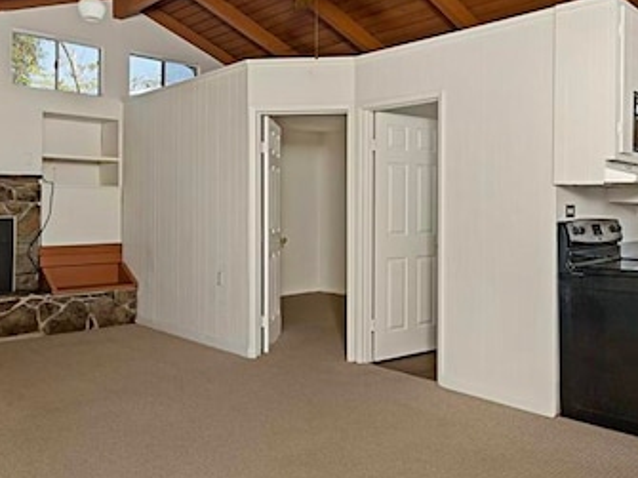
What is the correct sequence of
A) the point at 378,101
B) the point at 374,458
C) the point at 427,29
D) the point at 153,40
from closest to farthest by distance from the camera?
the point at 374,458 → the point at 378,101 → the point at 427,29 → the point at 153,40

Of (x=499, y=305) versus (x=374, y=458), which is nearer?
(x=374, y=458)

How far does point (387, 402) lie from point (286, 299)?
4457mm

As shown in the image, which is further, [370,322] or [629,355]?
[370,322]

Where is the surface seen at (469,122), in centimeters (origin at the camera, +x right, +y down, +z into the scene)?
(104, -80, 433)

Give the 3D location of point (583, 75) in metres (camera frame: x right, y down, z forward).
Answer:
(1.56, -0.96, 3.63)

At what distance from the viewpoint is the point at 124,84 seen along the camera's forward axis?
7656mm

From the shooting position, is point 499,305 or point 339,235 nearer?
point 499,305

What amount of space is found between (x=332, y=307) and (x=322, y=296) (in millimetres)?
920

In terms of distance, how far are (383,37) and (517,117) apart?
3.32 metres

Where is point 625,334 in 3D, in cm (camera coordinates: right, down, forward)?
(175, 54, 357)

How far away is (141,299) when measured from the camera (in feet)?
23.6

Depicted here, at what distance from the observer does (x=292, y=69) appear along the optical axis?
541cm

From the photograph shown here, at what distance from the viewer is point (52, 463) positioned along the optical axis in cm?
344

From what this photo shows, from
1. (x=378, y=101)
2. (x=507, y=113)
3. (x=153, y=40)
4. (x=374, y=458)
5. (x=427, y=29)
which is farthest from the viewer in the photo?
(x=153, y=40)

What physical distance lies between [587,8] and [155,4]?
533cm

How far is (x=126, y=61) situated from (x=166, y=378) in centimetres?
427

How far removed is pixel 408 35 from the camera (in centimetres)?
677

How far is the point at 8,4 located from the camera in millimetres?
6775

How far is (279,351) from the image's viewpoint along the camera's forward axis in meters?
5.71

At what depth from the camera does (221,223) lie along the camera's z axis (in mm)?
5893

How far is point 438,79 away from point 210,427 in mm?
2753

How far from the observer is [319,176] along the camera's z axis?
923 centimetres
